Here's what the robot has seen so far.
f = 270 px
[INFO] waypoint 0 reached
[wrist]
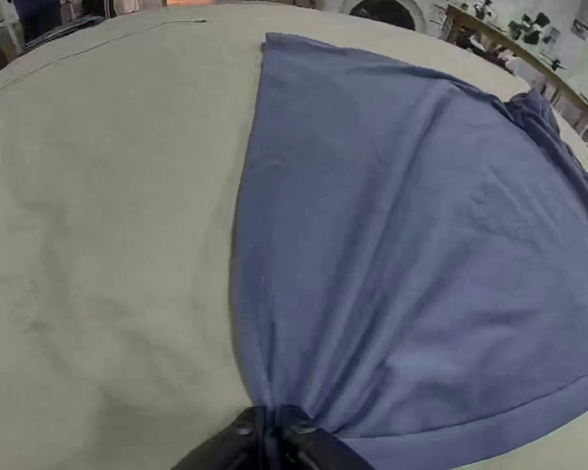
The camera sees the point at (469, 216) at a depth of 20.4cm.
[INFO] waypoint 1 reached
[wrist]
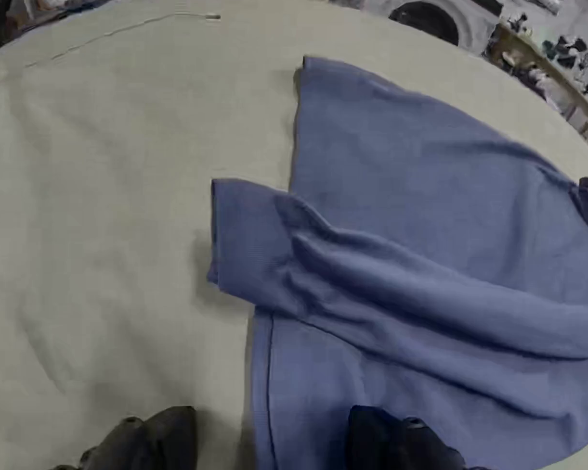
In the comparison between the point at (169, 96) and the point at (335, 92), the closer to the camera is the point at (169, 96).
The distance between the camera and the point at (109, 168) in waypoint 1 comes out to 13.0cm.
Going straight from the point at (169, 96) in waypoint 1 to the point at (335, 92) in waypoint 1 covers 12.3cm.
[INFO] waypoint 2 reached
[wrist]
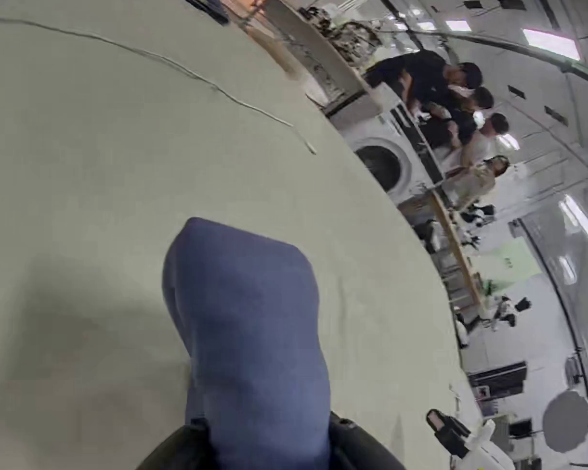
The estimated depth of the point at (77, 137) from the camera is 19.2cm.
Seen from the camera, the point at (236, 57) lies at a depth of 57.4cm.
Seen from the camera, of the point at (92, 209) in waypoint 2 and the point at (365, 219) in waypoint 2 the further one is the point at (365, 219) in waypoint 2.
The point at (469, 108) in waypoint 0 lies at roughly 26.7cm from the camera.
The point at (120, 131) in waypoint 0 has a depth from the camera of 18.1cm.
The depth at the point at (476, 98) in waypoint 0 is 32.6cm.
